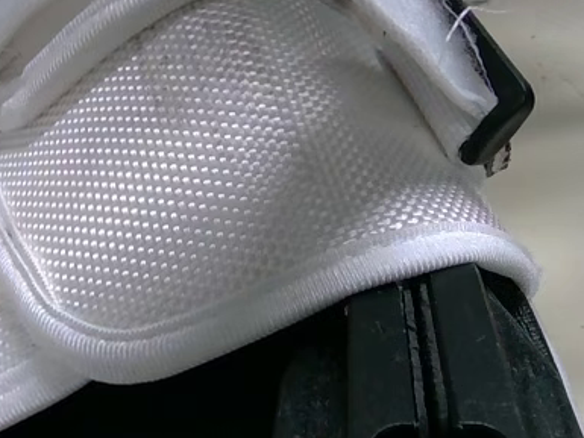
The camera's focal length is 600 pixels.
Q: What is the Euclidean distance between pixel <363, 135> and pixel <413, 91>, in centimetres? Leave out the unit.
A: 1.8
Q: Could you estimate how far pixel <433, 237> is from the camera, in centimetres? Leave out the unit.
A: 6.9
Q: Distance of pixel <413, 91> from the lens, in centimetres? Leave out the unit.
A: 9.1
Q: camera to pixel <94, 6> distance pls
[centimetres] Leave out the unit.
A: 9.6
Q: Range to pixel <182, 28>, in centimetres? Leave out the unit.
A: 9.3
Q: What is the Euclidean distance between pixel <90, 179> and pixel <94, 6>, in centimetres? Leave out the unit.
A: 2.8
Q: Checking: how far is pixel <363, 135> from my camera right now, in centimetres? Leave out the unit.
A: 7.8
